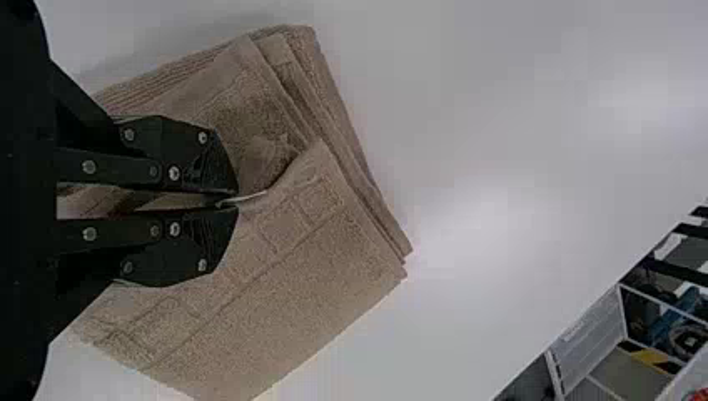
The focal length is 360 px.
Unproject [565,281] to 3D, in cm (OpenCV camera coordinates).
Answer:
(24.8, 10.0, 43.4)

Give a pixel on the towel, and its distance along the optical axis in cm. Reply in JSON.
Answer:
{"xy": [276, 276], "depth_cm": 24.9}

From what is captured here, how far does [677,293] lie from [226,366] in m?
2.79

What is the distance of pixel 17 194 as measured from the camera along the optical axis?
0.09 meters

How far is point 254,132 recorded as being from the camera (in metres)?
0.23

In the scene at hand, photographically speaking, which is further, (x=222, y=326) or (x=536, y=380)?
(x=536, y=380)

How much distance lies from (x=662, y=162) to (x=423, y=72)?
0.40 metres

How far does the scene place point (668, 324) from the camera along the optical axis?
1979 millimetres

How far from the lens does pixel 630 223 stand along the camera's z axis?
18.56 inches

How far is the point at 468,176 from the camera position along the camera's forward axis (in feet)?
1.12

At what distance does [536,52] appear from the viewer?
1.141 feet

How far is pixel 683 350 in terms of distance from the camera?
187.2 cm

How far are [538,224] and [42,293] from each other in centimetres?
41.1

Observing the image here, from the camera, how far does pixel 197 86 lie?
0.708 ft

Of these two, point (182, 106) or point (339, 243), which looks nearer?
point (182, 106)

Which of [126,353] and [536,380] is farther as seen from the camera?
[536,380]

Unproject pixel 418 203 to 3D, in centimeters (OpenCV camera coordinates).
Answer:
(5.2, 0.4, 32.1)

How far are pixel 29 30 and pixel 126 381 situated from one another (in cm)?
23.6
